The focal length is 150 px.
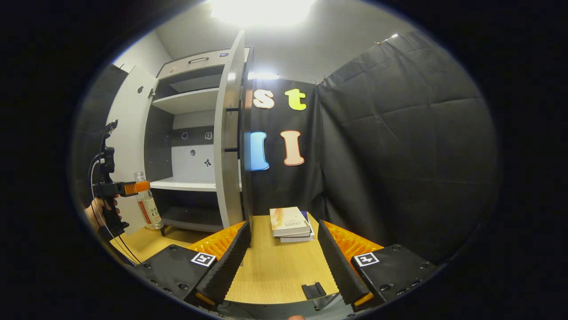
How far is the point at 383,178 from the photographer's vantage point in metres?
0.633

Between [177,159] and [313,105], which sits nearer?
[177,159]

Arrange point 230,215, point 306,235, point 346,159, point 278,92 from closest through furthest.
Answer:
1. point 230,215
2. point 306,235
3. point 346,159
4. point 278,92

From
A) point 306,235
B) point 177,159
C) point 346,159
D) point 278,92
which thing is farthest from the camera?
point 278,92

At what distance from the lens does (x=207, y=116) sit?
0.726m

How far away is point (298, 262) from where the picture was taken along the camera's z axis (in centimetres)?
46.6

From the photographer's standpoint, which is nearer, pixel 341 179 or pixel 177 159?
pixel 177 159

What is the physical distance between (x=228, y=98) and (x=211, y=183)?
0.409 m

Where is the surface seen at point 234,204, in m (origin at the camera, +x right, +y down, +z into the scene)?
(-0.143, 0.132, 0.371)

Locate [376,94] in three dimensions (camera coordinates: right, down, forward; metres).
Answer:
(0.549, -0.462, 0.612)

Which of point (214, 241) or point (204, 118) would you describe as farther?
point (204, 118)

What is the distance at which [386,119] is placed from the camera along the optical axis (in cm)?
58.1

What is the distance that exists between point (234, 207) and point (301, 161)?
82.3 centimetres

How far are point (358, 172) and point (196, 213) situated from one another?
0.994 meters

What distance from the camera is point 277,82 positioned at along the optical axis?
111.1 cm

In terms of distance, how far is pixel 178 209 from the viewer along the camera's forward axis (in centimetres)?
62.0

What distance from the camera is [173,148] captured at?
69.1 centimetres

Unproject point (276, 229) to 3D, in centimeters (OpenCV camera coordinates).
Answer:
(-3.4, 34.4, 59.0)

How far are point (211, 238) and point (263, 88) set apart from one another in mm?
1260

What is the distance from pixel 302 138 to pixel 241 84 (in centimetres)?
75.3

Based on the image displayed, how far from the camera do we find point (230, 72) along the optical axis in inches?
9.60

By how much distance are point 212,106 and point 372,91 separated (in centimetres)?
95.8

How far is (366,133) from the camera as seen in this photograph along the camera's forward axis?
2.411ft
